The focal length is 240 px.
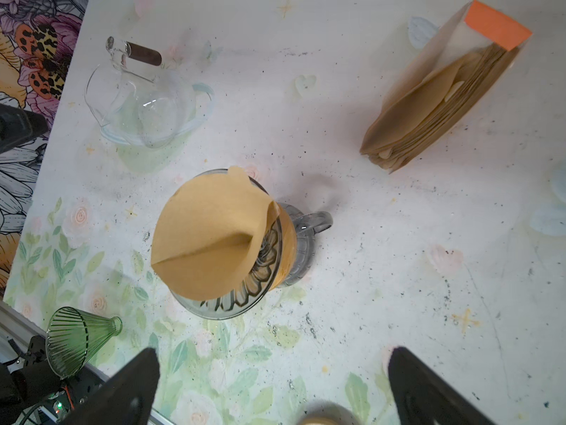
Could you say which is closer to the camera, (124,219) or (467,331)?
(467,331)

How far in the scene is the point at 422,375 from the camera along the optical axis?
7.3 centimetres

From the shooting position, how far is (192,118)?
17.03 inches

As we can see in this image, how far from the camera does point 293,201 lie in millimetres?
355

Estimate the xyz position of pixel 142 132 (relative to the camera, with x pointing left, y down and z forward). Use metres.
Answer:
(0.278, -0.146, 0.464)

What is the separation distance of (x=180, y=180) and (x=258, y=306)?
0.246 meters

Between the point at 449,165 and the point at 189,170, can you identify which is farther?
the point at 189,170

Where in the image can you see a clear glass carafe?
(146, 102)

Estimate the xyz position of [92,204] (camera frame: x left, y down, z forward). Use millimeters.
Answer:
(393, -14, 476)

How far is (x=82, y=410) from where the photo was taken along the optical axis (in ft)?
0.190

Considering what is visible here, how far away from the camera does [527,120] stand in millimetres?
290

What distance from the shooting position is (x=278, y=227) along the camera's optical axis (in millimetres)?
175

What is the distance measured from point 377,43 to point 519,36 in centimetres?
18.5

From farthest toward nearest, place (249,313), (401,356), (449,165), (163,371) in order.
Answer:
(163,371), (249,313), (449,165), (401,356)

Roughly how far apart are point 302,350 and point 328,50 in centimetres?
41.1

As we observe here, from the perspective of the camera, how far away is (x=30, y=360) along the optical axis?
1.451 ft

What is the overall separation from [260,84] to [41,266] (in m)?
0.585

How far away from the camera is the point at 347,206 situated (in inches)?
13.04
